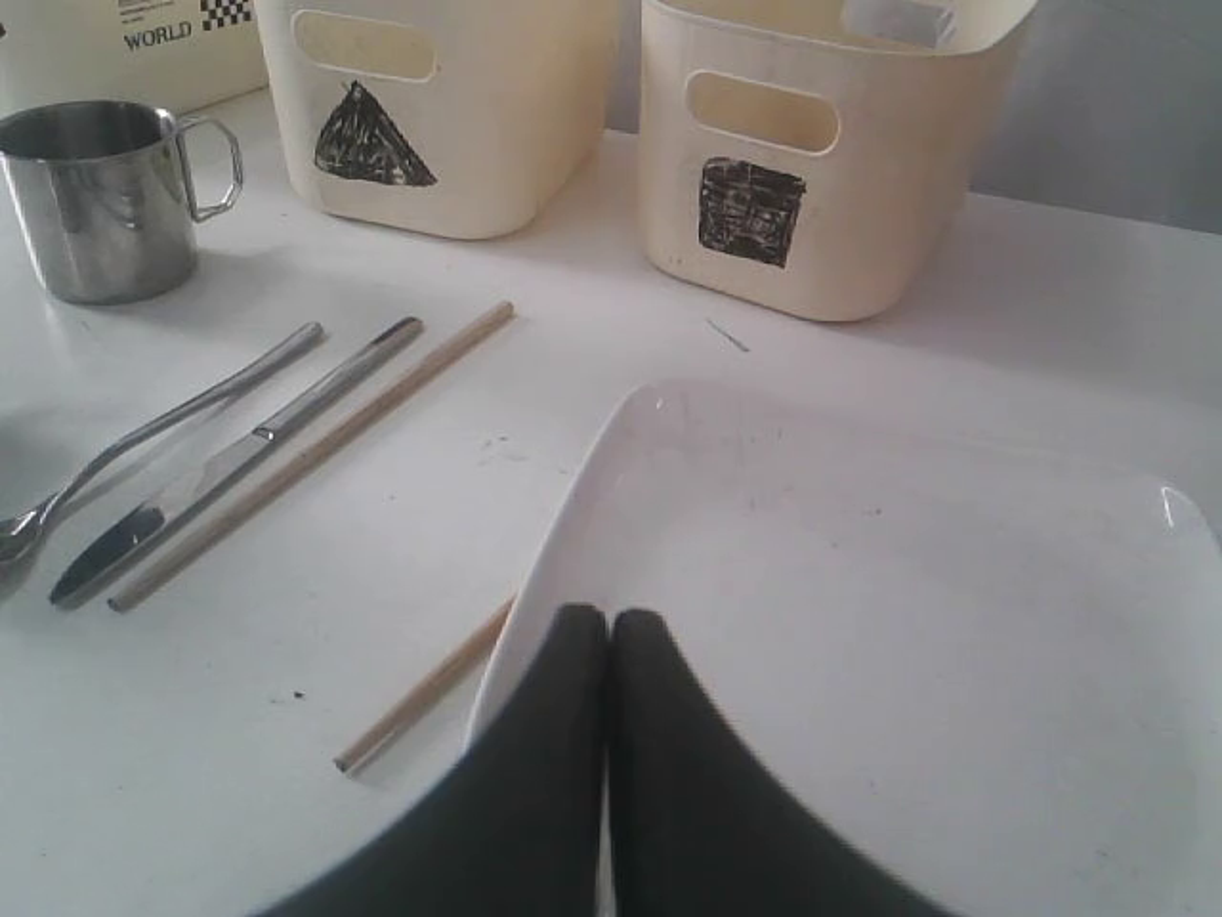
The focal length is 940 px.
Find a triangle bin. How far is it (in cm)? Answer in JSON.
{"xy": [442, 98], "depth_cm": 52.2}
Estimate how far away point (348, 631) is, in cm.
33.4
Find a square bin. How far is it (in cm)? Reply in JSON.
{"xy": [802, 155], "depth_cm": 46.4}
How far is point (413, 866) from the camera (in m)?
0.063
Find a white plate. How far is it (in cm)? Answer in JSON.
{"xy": [898, 575], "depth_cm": 36.4}
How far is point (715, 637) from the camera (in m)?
0.336
